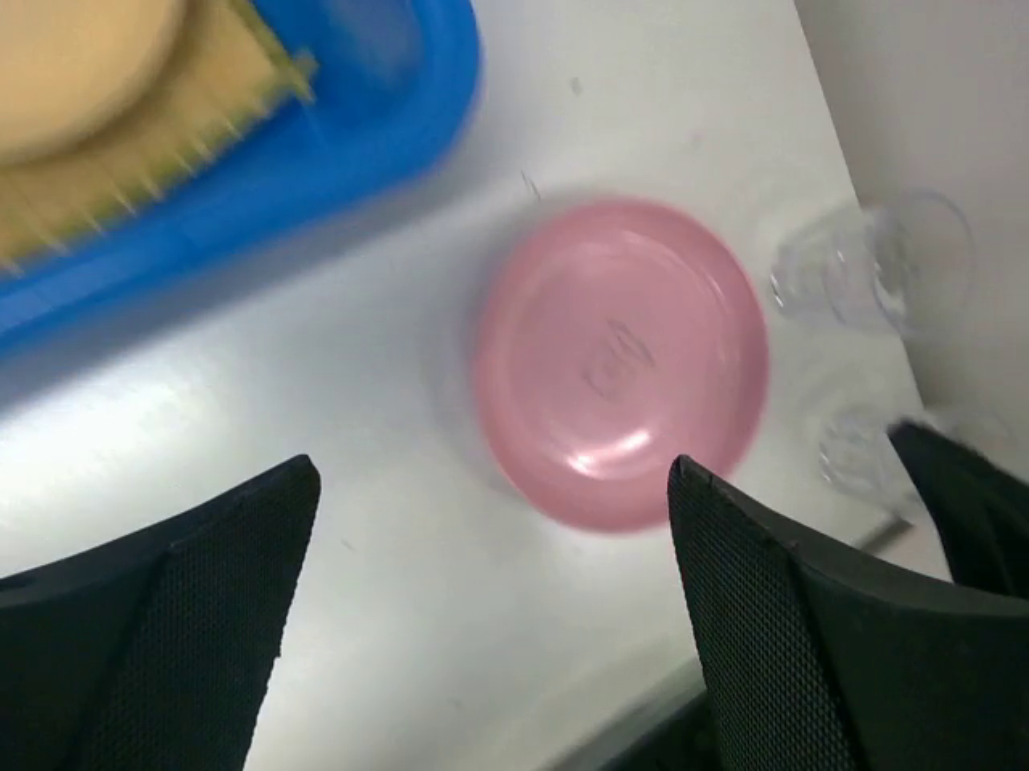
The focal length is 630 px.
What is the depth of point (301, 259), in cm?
33.3
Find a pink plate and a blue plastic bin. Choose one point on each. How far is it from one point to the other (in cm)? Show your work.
Pink plate: at (623, 352), depth ≈ 39.4 cm
Blue plastic bin: at (397, 60), depth ≈ 23.2 cm
Offset in the image plane ≈ 14.8 cm
Depth offset = 39.4 - 23.2 = 16.2 cm
Distance = √(offset in the image plane² + depth offset²) = √(14.8² + 16.2²) = 21.9 cm
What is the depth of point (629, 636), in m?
0.414
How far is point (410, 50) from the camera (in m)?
0.219
